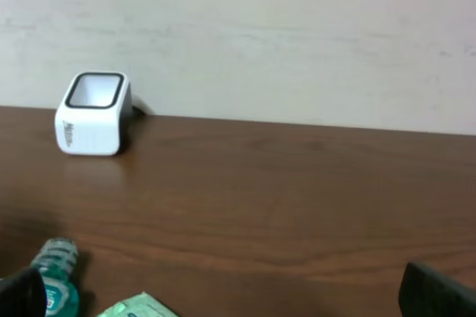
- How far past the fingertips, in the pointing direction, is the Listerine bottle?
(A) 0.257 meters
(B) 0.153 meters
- B
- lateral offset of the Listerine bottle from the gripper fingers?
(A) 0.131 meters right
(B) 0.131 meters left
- B
